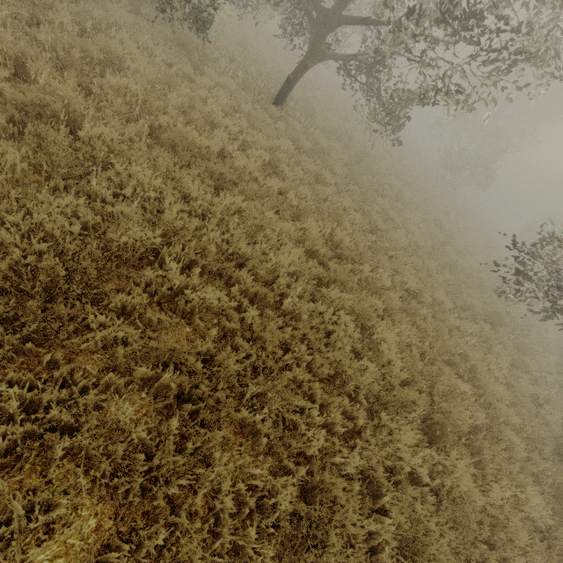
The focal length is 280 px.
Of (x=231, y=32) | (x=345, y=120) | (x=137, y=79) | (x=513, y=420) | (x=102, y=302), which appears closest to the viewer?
(x=102, y=302)

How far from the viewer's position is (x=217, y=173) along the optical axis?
18.4 ft

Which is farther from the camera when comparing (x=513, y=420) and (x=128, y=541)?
(x=513, y=420)

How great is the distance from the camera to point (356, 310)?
5387 millimetres

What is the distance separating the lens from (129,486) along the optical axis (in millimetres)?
2178

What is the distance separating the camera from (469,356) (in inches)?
287

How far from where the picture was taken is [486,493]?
4668 mm

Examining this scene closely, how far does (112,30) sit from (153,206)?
5.53 meters

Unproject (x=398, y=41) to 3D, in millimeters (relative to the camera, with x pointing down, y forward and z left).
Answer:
(-6008, 7055, -2943)

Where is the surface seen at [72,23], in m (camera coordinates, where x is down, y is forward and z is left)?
(-5.64, 6.15, 4.57)

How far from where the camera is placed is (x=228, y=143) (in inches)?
273

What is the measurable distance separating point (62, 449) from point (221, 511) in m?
1.49

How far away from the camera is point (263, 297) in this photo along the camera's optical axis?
4.43m

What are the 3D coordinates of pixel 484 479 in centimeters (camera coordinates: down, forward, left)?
(370, 525, -378)

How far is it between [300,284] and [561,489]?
6.72 meters

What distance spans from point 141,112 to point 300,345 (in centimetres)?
554

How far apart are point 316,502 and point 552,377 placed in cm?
1162

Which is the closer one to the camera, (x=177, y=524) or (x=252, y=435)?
(x=177, y=524)

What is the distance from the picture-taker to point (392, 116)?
11.7 metres

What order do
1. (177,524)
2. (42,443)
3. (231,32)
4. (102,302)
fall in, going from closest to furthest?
(42,443)
(177,524)
(102,302)
(231,32)

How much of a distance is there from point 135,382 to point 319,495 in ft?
7.61

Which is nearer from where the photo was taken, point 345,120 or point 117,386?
point 117,386
